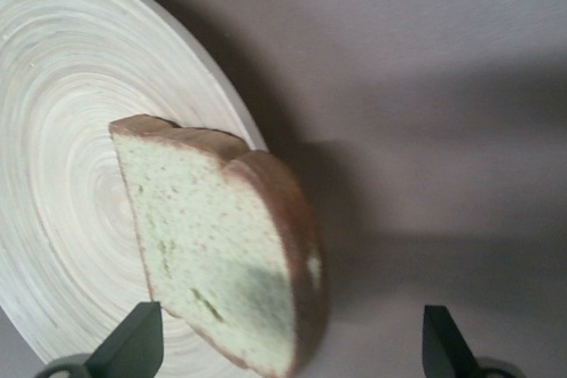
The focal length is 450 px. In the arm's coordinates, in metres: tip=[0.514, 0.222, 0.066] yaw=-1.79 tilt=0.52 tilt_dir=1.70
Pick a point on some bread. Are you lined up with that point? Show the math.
Bread: pixel (225, 221)
Where the gripper would land: (304, 307)
Gap right in the image: about -0.041 m
Gap up in the image: about 0.026 m
Image right, in the arm's axes = (cos(yaw), sin(yaw)) = (cos(-1.79), sin(-1.79)) = (-0.217, -0.976)
Image up, in the arm's axes = (-sin(yaw), cos(yaw)) = (0.976, -0.217)
Move = gap right * image right + gap up * image up = -0.041 * (-0.217, -0.976) + 0.026 * (0.976, -0.217) = (0.034, 0.034) m
New position = tip + move = (0.514, 0.222) + (0.034, 0.034) = (0.548, 0.256) m
Length of the move = sqrt(0.034^2 + 0.034^2) = 0.048 m
Lined up (within 0.02 m)? 0.048 >= 0.02, so no
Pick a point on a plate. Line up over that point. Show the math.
Plate: pixel (67, 50)
Where the gripper would land: (304, 307)
Gap right in the image: about -0.182 m
Gap up in the image: about 0.091 m
Image right, in the arm's axes = (cos(yaw), sin(yaw)) = (cos(-1.79), sin(-1.79)) = (-0.217, -0.976)
Image up, in the arm's axes = (-sin(yaw), cos(yaw)) = (0.976, -0.217)
Move = gap right * image right + gap up * image up = -0.182 * (-0.217, -0.976) + 0.091 * (0.976, -0.217) = (0.128, 0.158) m
New position = tip + move = (0.514, 0.222) + (0.128, 0.158) = (0.642, 0.380) m
Length of the move = sqrt(0.128^2 + 0.158^2) = 0.203 m
Lined up to begin with (within 0.02 m)? 0.203 >= 0.02, so no
